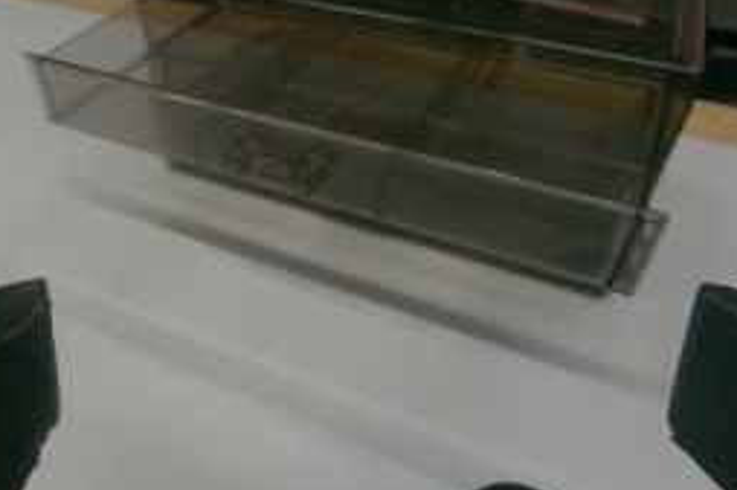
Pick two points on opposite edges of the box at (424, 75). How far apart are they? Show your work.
Real span ≈ 22.9 cm
Opposite edges: (132, 5), (674, 136)
Span in pixels = √((674 - 132)² + (136 - 5)²) = 558 px
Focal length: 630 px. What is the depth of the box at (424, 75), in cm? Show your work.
Depth = focal length × real span / span in pixels = 630 × 22.9 / 558 = 25.9 cm
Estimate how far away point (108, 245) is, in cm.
30.6
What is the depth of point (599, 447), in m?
0.222
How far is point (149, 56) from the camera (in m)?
0.299
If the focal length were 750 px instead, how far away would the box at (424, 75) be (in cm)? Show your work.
Depth = focal length × real span / span in pixels = 750 × 22.9 / 558 = 30.8 cm
